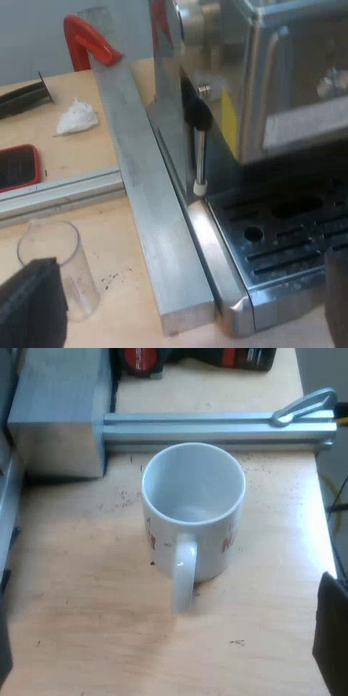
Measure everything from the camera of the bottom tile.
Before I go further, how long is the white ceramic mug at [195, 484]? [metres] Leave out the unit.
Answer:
0.122
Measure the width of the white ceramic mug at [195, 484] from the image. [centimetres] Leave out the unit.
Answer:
7.5
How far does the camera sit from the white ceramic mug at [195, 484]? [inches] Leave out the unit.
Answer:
16.1
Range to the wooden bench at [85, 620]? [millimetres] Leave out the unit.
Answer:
397
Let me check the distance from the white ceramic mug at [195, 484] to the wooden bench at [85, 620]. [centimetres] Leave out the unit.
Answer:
15.3
